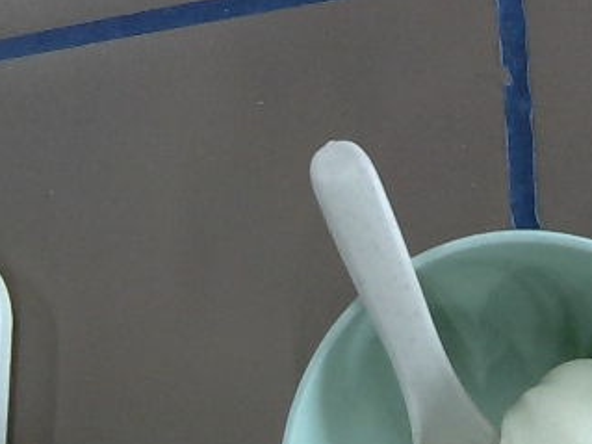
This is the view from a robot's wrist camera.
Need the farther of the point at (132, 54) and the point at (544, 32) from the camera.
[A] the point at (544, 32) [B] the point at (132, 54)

[B] the point at (132, 54)

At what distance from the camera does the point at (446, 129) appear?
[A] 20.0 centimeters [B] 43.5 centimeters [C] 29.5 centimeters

[C] 29.5 centimeters

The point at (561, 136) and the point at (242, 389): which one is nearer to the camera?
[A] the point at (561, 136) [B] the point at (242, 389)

[A] the point at (561, 136)

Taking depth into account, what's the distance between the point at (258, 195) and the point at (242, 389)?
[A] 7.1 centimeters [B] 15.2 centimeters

[A] 7.1 centimeters

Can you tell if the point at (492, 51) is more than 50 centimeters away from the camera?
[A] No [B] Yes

[A] No

